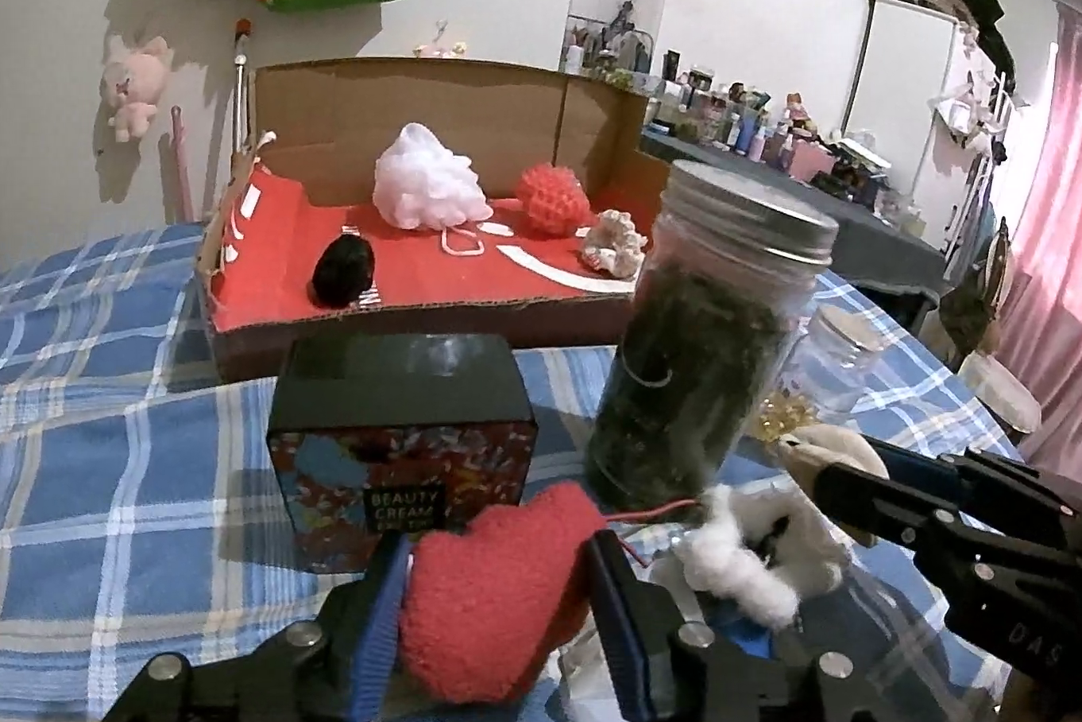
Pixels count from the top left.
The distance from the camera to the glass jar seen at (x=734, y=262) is 11.8 centimeters.
